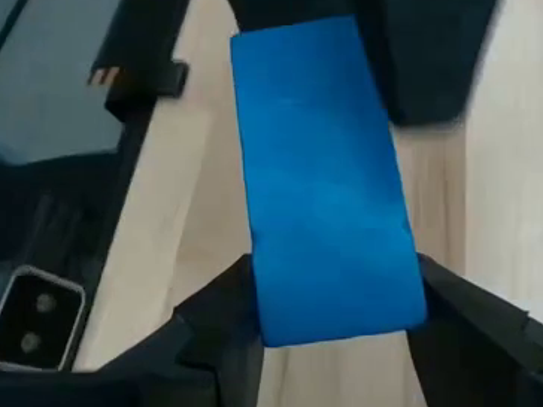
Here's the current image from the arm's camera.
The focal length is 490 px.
In this image, the depth of the blue block near 340,289 is roughly 0.09m.
A grasp on the blue block near 340,289 requires a jaw opening of about 0.03m.
The true length of the blue block near 340,289, not its pixel size, is 0.06m.
